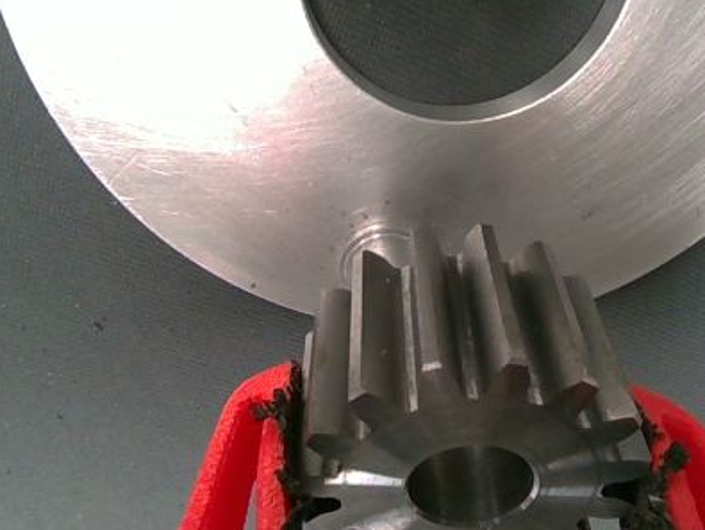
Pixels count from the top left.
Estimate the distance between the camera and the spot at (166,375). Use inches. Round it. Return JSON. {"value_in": 6}
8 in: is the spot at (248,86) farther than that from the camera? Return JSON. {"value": false}
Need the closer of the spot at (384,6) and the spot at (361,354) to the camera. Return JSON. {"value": "spot at (361,354)"}
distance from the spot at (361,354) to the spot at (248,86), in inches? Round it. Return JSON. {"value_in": 2}
